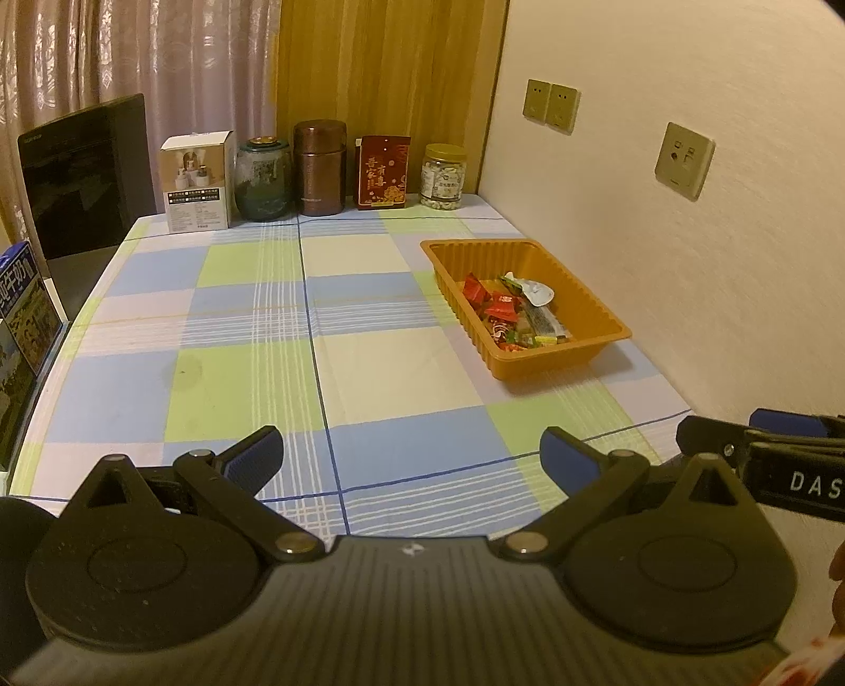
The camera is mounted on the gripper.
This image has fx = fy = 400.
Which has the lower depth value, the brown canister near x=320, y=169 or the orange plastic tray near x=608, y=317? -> The orange plastic tray
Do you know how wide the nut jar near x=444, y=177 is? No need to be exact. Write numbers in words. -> Ten centimetres
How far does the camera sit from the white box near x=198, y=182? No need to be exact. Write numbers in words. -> Sixty-four centimetres
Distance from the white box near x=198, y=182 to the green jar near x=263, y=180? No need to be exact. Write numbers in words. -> Thirteen centimetres
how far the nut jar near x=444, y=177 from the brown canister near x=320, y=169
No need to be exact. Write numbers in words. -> Twenty-seven centimetres
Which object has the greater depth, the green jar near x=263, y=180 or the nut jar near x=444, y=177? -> The nut jar
